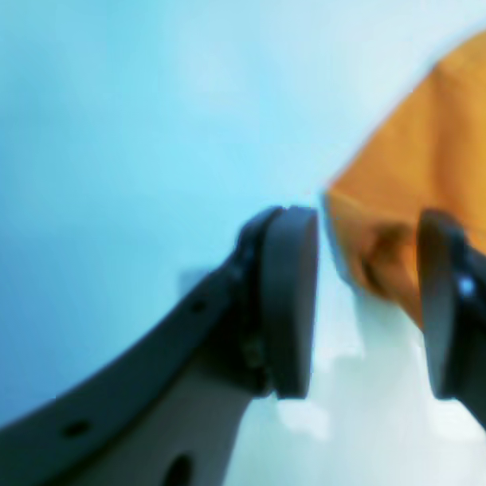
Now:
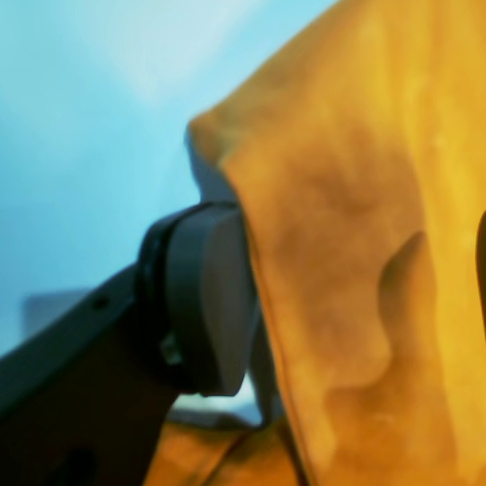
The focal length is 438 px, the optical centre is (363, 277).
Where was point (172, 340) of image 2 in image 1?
on the gripper
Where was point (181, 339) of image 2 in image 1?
on the gripper
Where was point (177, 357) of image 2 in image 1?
on the gripper
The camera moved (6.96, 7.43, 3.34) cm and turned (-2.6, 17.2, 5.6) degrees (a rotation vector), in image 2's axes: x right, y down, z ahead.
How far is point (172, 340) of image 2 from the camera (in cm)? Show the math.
Same point in image 1: it moves with the camera, so can't triangulate
Depth: about 7.9 cm
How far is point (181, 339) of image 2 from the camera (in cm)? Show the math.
Same point in image 1: it moves with the camera, so can't triangulate
Depth: about 7.8 cm
